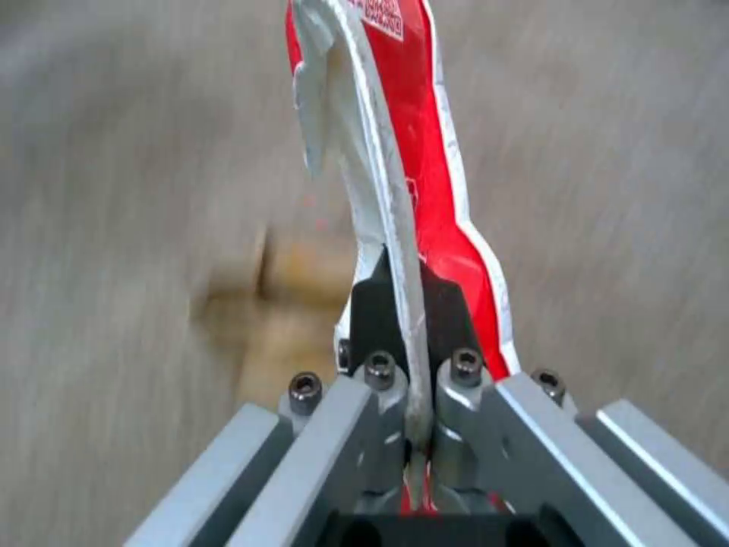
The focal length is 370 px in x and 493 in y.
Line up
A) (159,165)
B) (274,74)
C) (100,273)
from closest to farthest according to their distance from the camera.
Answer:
(100,273)
(159,165)
(274,74)

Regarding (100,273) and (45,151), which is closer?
(100,273)

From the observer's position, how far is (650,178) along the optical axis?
0.376 m

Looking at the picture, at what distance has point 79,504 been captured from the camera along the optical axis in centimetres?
23.4

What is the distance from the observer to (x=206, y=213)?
35.0 centimetres

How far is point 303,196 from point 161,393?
17.7 centimetres

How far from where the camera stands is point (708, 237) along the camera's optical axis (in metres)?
0.339

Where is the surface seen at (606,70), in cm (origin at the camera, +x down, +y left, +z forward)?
(-19.6, -30.8, 46.6)

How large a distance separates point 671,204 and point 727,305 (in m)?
0.088

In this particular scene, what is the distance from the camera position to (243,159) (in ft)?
1.264

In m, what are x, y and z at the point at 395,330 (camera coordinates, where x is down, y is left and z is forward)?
(0.012, -0.009, 0.108)

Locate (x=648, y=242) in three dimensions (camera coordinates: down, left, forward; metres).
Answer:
(-0.022, -0.261, 0.336)

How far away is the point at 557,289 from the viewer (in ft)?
1.023

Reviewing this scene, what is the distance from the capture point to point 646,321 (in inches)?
11.71

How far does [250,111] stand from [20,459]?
0.309 m

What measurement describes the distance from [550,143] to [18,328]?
0.508 meters

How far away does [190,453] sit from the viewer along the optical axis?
9.75 inches

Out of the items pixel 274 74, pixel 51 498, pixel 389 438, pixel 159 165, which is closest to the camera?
pixel 389 438

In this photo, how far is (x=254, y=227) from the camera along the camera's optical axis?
1.120ft

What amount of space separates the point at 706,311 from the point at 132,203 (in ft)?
1.691

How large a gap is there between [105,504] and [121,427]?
0.124ft

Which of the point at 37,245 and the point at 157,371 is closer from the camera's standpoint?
the point at 157,371

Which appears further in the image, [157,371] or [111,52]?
[111,52]
